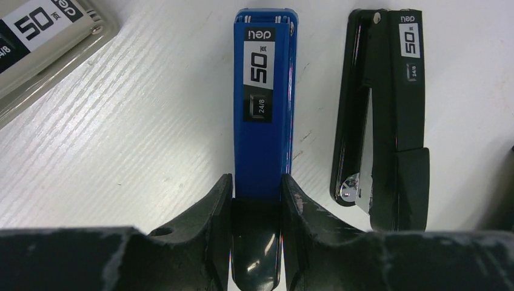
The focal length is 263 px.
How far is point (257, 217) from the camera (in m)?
0.131
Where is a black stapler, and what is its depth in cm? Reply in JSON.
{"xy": [388, 121], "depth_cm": 15.8}
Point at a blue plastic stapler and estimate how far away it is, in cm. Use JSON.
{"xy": [265, 109], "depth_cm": 11.7}
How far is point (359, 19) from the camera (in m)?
0.167
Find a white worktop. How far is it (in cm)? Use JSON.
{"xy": [151, 133], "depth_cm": 16.7}
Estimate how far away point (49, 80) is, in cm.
13.9
